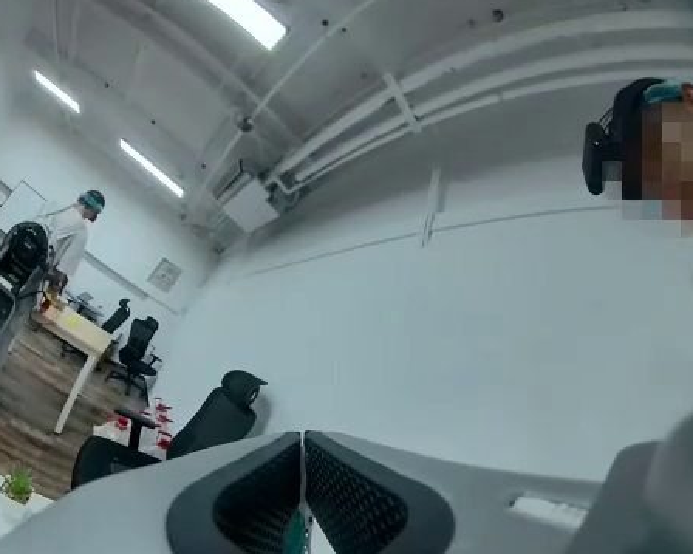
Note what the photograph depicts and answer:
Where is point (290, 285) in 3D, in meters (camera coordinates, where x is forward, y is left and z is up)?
(1.799, 0.438, -0.062)

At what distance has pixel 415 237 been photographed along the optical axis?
4.240 ft

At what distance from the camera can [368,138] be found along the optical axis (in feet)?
5.093

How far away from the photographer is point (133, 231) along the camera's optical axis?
318.1 cm

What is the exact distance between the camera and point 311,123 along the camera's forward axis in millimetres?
2344

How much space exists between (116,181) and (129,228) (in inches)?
36.86

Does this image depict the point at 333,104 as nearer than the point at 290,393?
No

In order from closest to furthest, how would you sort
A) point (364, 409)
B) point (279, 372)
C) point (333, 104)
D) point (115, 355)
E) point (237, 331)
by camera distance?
point (364, 409) → point (279, 372) → point (237, 331) → point (333, 104) → point (115, 355)

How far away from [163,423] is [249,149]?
3093 mm

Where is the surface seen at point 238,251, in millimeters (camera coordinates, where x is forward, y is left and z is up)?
(3721, 1794, 472)

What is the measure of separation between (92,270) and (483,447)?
512.0cm

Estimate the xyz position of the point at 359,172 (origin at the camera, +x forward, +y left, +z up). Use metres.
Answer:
(2.408, -0.155, 1.079)

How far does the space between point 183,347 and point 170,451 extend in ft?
7.135

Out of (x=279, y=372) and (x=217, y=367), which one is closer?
(x=279, y=372)

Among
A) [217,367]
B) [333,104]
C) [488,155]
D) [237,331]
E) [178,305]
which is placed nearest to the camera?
[488,155]

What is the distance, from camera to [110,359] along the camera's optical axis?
8.540 ft

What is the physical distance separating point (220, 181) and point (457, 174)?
8.409 feet

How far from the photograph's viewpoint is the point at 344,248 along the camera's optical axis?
64.86 inches

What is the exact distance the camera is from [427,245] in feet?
3.933

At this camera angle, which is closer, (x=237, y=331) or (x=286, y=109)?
(x=237, y=331)

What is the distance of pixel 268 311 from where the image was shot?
68.65 inches

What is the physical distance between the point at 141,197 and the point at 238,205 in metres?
2.520

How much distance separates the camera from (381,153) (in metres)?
2.372
